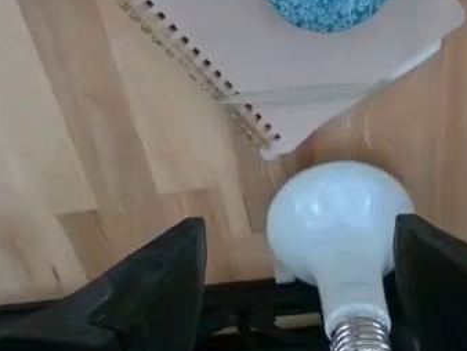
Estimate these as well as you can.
Viewing this photo on a small screen that starts at the top and scrolls down, which of the spiral notebook at (234, 0) or the lightbulb at (336, 238) comes into view last?
Options: the spiral notebook | the lightbulb
the lightbulb
Which of the lightbulb at (336, 238) or the spiral notebook at (234, 0) sits with a smaller gap to the image's lower border?
Options: the lightbulb | the spiral notebook
the lightbulb
After img = np.flipud(img), which side of the spiral notebook at (234, 0) is the lightbulb at (336, 238) on, right or left?
Options: right | left
right
Rotate the picture so its right edge becomes the top. Is the spiral notebook at (234, 0) now below or above the lightbulb at (336, 238)?
Options: above | below
below
